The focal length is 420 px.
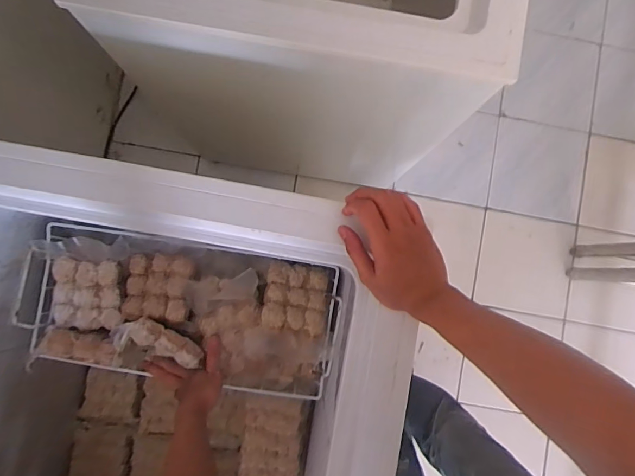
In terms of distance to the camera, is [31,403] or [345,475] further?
[31,403]

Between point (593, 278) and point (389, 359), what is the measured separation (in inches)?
42.29

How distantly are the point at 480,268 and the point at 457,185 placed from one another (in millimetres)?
272

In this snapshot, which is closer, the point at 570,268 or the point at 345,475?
the point at 345,475

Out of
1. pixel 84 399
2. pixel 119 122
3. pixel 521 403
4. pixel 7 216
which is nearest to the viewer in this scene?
pixel 521 403

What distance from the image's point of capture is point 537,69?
1370mm

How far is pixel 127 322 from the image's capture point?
680 mm

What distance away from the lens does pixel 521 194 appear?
1.328 m

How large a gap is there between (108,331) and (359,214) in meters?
0.486

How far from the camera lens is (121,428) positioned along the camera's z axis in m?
0.951

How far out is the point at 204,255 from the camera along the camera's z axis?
722 millimetres

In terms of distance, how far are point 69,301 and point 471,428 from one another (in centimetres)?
72.5

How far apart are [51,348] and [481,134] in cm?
125.9

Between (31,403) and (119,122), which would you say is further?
(119,122)

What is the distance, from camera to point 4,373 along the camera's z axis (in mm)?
658

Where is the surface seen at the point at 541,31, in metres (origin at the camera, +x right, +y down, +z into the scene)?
(0.737, -0.679, 1.387)

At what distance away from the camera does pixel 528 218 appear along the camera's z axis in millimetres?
1326

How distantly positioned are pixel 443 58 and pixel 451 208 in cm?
88.3

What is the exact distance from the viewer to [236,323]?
706mm

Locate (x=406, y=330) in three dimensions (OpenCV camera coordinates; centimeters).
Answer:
(10.4, 10.9, 49.4)

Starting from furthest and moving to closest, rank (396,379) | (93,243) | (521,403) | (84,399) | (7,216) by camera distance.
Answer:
(84,399)
(93,243)
(7,216)
(396,379)
(521,403)

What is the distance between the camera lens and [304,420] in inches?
32.85

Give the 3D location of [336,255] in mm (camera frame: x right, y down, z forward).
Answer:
(24, 22, 547)
